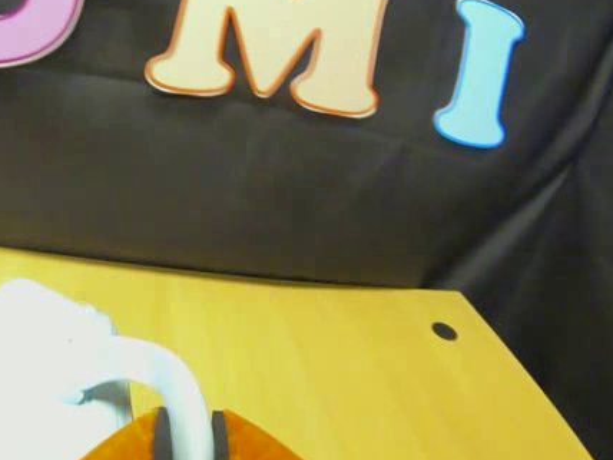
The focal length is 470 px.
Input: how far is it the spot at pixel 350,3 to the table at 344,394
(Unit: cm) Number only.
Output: 51.5
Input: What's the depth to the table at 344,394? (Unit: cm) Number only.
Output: 53.2
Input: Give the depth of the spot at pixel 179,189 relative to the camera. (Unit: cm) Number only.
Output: 55.1
